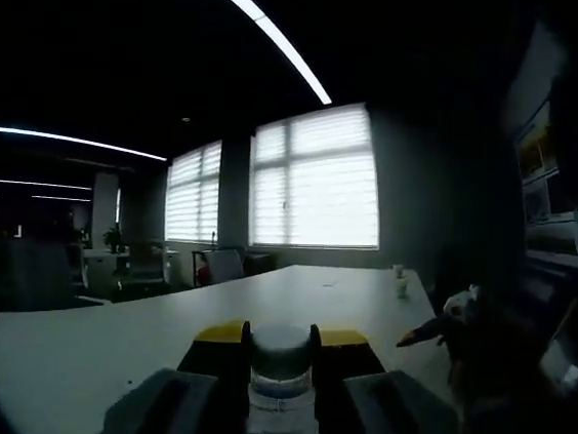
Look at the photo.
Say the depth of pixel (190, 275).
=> 3561 mm
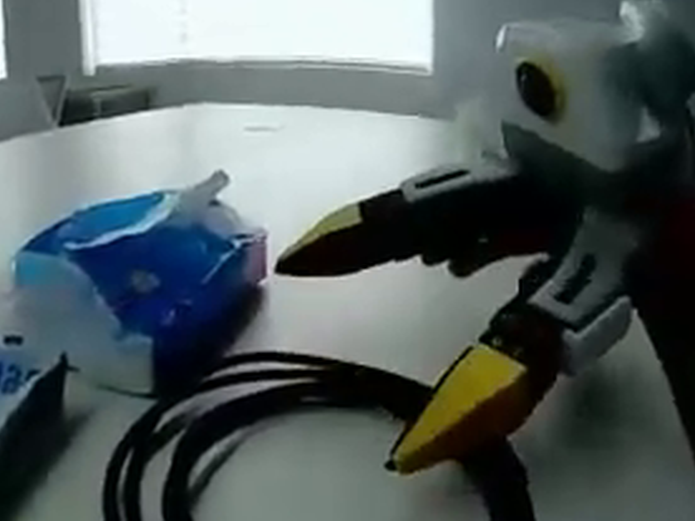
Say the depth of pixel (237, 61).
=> 2272 mm
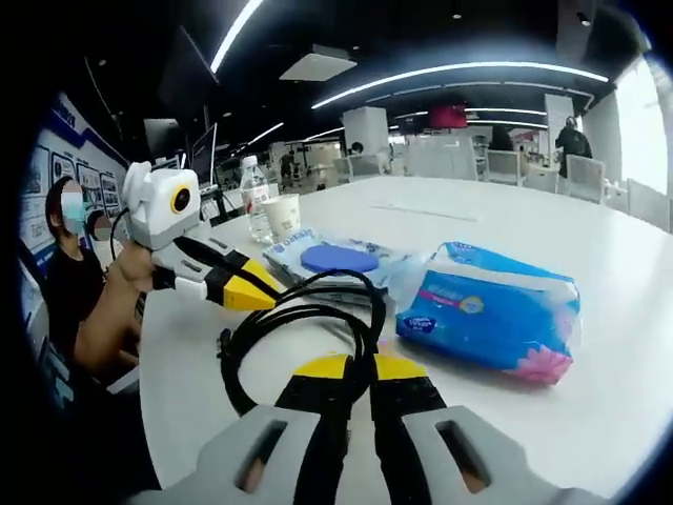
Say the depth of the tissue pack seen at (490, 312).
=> 129 mm
